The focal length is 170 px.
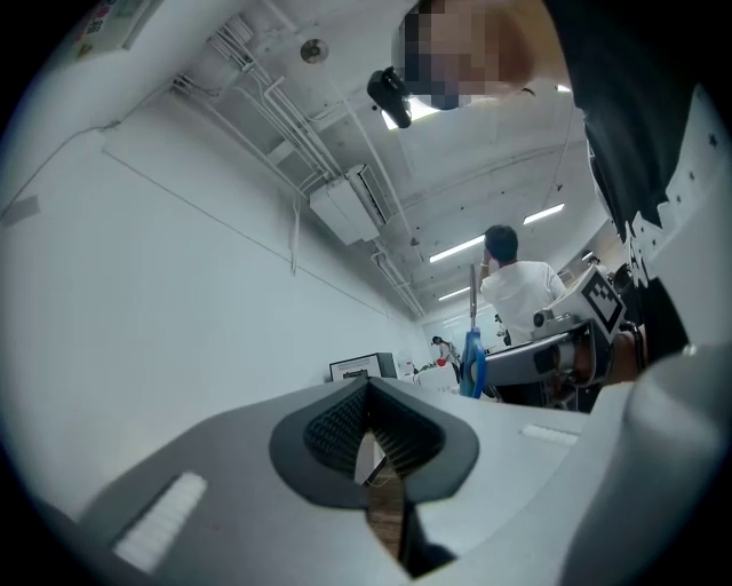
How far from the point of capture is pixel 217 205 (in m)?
0.914

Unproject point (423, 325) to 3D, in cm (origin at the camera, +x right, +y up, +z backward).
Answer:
(214.5, -122.1, -621.5)

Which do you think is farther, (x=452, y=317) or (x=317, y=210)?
(x=452, y=317)

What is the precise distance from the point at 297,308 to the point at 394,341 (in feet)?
8.342

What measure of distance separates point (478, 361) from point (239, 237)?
1434 mm

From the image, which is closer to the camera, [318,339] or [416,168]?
[318,339]

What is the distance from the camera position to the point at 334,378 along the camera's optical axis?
4.047 feet

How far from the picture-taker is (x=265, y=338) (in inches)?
39.02

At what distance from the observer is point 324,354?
145.0cm

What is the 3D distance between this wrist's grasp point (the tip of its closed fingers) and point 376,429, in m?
0.037

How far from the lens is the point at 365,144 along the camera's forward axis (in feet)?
5.884

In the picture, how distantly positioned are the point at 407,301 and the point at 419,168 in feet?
11.546

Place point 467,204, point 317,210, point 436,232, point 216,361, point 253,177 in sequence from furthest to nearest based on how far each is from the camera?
point 436,232
point 467,204
point 317,210
point 253,177
point 216,361

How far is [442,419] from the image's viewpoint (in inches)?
2.16

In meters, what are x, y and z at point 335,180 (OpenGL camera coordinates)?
(-0.349, 1.287, -1.752)

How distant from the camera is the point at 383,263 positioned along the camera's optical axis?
3.092m

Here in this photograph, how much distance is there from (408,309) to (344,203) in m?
4.844

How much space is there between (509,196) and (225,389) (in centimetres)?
541.2

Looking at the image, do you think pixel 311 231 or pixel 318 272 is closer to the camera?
pixel 318 272

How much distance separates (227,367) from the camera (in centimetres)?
69.7

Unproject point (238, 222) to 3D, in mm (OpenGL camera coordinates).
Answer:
(-950, 525, -1063)

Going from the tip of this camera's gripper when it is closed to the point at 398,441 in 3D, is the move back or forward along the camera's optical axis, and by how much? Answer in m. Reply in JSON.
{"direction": "back", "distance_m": 0.039}

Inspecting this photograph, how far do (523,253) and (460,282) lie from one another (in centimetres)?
250.0

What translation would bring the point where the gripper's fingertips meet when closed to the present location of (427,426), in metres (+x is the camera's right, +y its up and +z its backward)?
(0.016, 0.001, 0.054)

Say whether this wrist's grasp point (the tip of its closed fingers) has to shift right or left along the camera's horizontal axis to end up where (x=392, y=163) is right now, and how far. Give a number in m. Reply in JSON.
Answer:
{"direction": "right", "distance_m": 0.369}

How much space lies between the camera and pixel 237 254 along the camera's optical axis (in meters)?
0.992

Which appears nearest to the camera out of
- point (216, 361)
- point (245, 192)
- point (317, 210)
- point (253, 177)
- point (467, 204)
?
point (216, 361)
